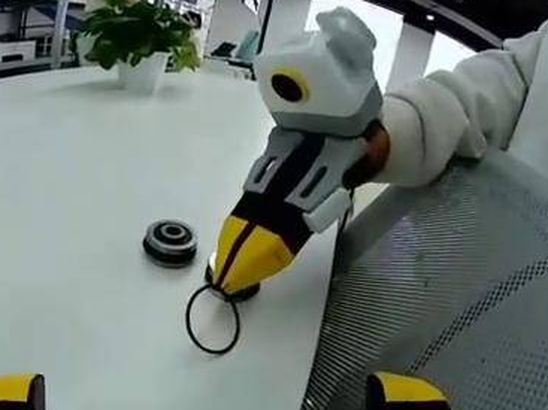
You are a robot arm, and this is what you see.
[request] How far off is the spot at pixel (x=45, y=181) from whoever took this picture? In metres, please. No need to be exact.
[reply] 0.28 m.
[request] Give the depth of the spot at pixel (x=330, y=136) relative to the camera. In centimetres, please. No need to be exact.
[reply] 21 cm.
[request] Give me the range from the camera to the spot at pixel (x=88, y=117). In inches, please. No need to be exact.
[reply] 20 in.
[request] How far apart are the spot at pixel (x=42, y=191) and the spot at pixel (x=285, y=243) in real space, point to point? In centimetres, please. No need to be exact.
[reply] 26 cm.
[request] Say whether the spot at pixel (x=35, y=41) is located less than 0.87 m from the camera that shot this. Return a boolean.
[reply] False
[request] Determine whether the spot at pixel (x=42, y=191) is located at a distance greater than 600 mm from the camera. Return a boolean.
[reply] False
